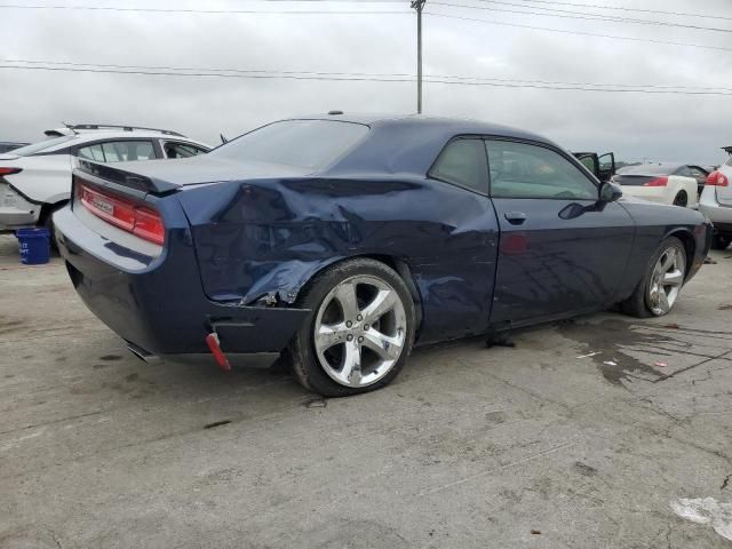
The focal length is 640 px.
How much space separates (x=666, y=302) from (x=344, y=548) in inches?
167

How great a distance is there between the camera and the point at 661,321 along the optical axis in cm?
520

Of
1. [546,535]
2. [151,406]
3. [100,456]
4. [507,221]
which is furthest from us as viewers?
[507,221]

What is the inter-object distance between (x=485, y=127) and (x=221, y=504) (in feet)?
8.90

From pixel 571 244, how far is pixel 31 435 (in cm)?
324

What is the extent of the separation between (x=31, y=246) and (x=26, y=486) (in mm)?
5634

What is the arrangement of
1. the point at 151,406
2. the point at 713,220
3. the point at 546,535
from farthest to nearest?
the point at 713,220, the point at 151,406, the point at 546,535

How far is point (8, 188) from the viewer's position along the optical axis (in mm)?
7262

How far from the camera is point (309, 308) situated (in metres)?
3.03

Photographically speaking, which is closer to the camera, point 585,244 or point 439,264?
point 439,264

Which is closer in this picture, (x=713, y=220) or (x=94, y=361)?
(x=94, y=361)

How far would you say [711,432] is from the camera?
304 cm

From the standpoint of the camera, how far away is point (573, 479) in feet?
8.38

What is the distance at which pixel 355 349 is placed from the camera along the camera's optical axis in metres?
3.30

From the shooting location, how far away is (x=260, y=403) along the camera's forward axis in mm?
3270

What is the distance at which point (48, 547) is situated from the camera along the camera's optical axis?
206 cm

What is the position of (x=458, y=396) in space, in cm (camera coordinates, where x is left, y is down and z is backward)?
(-49, 65, -343)

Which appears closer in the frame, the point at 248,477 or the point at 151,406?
the point at 248,477

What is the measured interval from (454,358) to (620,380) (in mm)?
989

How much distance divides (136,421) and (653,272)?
13.3ft

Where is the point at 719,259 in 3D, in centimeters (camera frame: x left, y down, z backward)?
(-507, -22, -916)

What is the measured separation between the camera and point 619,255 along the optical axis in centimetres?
461

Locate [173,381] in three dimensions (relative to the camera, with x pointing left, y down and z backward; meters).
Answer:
(1.07, 0.59, -3.55)
